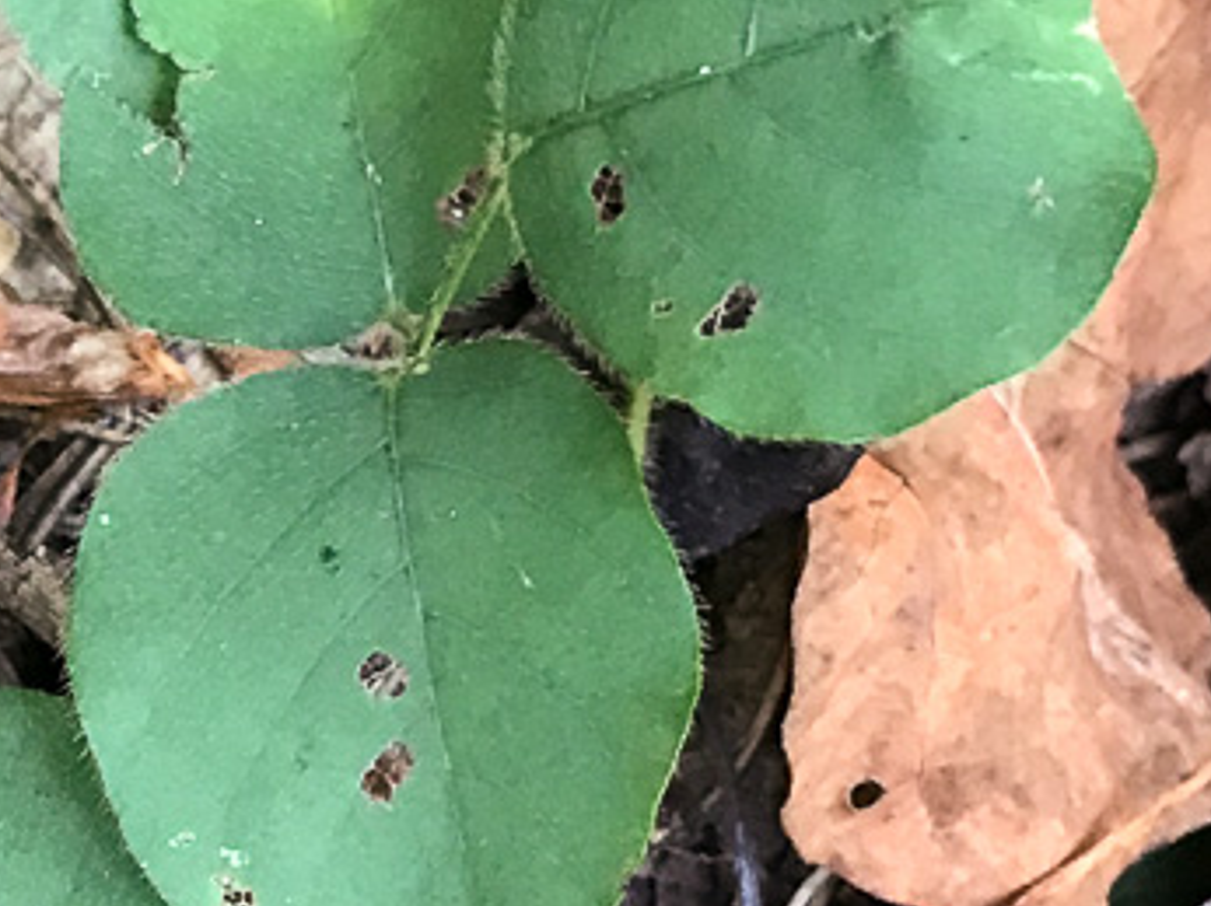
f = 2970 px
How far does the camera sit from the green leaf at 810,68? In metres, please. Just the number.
0.213
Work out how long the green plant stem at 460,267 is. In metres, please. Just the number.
0.017
